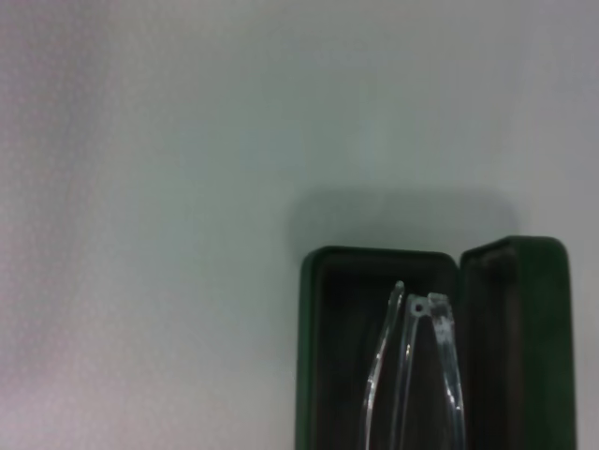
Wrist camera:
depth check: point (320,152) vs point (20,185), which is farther Point (320,152).
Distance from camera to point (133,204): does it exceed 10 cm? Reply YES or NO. YES.
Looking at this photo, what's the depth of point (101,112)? 22.6 cm.
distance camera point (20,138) 21.9 cm.
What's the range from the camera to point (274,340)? 23.2 cm.
